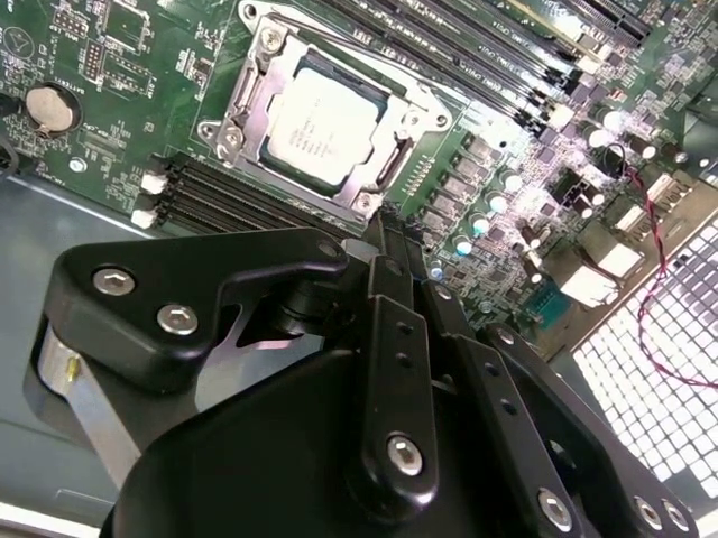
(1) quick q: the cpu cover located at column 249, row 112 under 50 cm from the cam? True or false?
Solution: True
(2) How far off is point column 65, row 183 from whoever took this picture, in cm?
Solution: Approximately 22.4 cm.
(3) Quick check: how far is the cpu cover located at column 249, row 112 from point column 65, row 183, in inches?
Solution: They're about 4.2 in apart.
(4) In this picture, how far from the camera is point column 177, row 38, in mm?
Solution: Around 188 mm.
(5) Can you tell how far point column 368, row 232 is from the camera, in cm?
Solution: 15.6 cm.
